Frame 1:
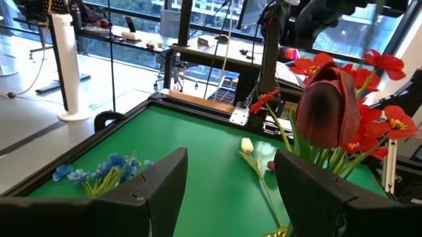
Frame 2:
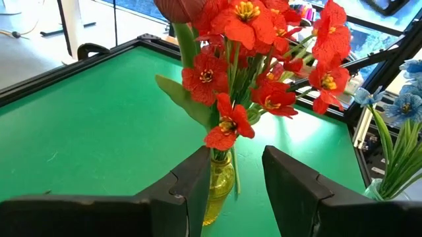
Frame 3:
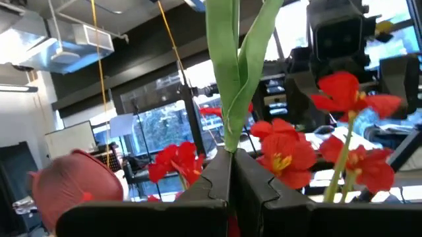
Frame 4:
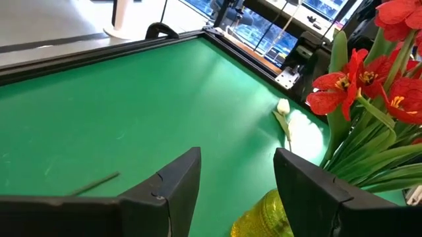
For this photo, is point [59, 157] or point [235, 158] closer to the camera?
point [59, 157]
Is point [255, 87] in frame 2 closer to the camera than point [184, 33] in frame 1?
yes
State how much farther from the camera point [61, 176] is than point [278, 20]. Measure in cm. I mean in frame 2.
20.9cm
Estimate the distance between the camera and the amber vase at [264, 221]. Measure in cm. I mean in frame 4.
24.0cm
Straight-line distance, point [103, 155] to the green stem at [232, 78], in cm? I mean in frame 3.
247.9cm
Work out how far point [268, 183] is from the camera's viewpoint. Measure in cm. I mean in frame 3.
6.8cm
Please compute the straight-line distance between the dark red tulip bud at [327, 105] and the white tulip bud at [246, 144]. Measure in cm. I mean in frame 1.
49.0cm
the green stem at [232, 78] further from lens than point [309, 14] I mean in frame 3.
no
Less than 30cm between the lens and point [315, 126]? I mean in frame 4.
no
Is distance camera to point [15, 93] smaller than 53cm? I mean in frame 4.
yes
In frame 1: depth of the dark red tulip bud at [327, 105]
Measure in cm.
10.4cm
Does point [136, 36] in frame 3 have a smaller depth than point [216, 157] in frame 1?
no
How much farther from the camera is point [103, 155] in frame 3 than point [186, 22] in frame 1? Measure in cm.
124.5cm
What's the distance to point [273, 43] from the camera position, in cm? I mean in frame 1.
62.1cm
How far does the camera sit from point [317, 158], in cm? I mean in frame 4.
51.2cm
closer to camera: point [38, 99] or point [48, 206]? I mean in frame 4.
point [48, 206]
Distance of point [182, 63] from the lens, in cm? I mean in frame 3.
358.8cm
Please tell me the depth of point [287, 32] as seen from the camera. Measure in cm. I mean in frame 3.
310.4cm
